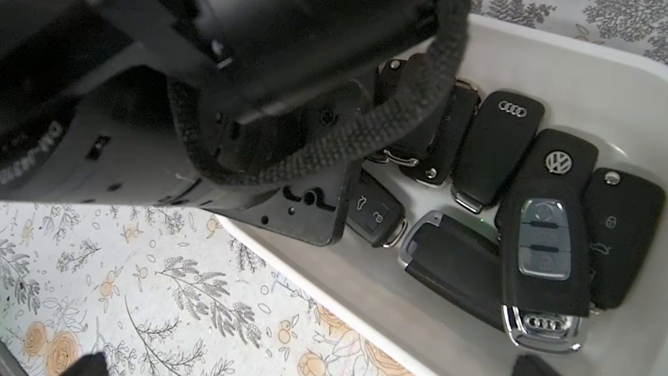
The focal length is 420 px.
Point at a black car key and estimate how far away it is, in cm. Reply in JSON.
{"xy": [509, 116], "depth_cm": 24.4}
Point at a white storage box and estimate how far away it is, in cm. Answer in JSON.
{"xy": [617, 98], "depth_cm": 20.8}
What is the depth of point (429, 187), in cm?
27.0
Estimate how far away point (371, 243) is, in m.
0.262
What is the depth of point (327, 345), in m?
0.269
